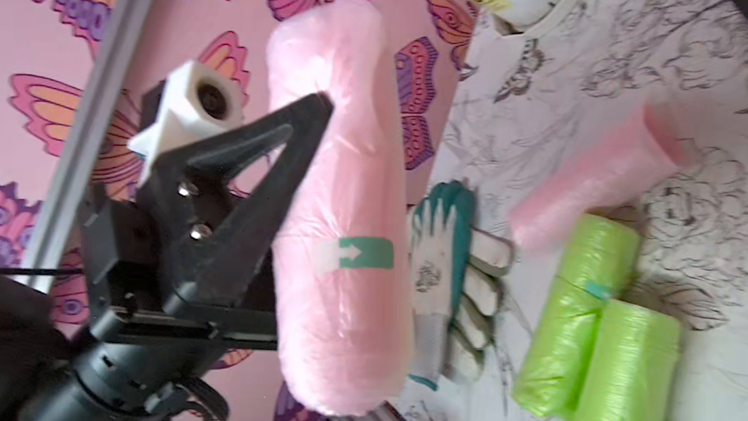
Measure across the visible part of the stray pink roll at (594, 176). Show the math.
Real size ≈ 14.6 cm
Edge pixels: (510, 228), (673, 128)
Size in the image = √((673 - 510)² + (228 - 128)²) = 191 px
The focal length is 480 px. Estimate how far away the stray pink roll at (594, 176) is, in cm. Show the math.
Distance = focal length × real size / size in the image = 480 × 14.6 / 191 = 36.7 cm
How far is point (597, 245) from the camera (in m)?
0.343
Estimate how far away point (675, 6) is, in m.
0.401
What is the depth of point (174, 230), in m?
0.177
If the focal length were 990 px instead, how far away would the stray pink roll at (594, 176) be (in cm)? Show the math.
Distance = focal length × real size / size in the image = 990 × 14.6 / 191 = 75.7 cm
